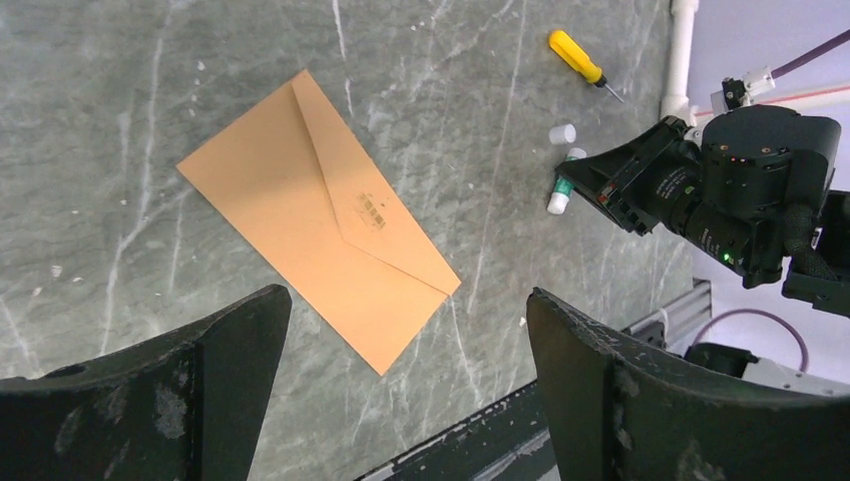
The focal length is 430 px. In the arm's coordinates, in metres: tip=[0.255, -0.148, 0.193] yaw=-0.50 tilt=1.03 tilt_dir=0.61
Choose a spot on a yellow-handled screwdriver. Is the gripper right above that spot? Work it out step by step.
Yellow-handled screwdriver: pixel (576, 58)
Going straight down, the gripper lands at: (254, 264)
Error right in the image ≈ 0.332 m
Error up in the image ≈ 0.220 m
Image right, in the arm's axes = (cos(yaw), sin(yaw)) = (cos(-0.50), sin(-0.50)) = (0.878, -0.479)
Image up, in the arm's axes = (-sin(yaw), cos(yaw)) = (0.479, 0.878)
Move = error right × image right + error up × image up = 0.332 × (0.878, -0.479) + 0.220 × (0.479, 0.878) = (0.397, 0.034) m
Target = tip + move = (0.255, -0.148) + (0.397, 0.034) = (0.652, -0.114) m
Length of the move = √(0.397² + 0.034²) = 0.398 m
Lined up (within 0.02 m)? 0.398 ≥ 0.02, so no
